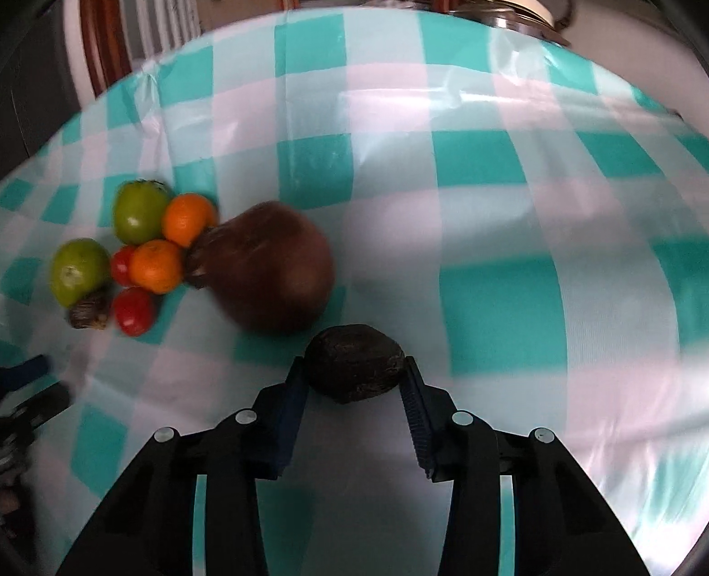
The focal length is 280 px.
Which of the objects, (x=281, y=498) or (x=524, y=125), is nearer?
(x=281, y=498)

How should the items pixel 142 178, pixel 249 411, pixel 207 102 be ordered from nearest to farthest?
1. pixel 249 411
2. pixel 207 102
3. pixel 142 178

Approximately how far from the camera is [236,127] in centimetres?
18.0

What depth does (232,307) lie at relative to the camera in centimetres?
12.1

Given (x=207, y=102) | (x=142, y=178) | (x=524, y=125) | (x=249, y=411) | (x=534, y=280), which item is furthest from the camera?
(x=142, y=178)

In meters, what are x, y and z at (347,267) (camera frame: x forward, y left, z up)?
(0.169, 0.004, 0.013)

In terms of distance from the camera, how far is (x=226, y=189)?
0.200 meters

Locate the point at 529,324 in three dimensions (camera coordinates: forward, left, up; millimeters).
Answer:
(101, -74, -15)

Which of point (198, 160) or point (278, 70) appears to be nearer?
point (278, 70)

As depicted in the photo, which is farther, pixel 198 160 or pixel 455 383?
pixel 198 160

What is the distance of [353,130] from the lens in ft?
0.582

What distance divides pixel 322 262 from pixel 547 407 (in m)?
0.121

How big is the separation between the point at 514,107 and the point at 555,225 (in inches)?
4.45

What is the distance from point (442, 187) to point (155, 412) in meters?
0.213

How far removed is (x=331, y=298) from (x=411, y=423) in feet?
0.292

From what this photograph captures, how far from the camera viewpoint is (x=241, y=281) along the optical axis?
113 mm

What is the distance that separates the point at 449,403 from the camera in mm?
85

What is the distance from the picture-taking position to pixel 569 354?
0.283ft

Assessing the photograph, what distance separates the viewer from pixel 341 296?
16.0cm

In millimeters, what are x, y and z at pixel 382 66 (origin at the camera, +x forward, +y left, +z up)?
(155, -21, 160)

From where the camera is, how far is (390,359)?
0.104m

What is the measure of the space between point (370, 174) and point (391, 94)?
65 millimetres

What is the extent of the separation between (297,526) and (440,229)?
0.531 feet
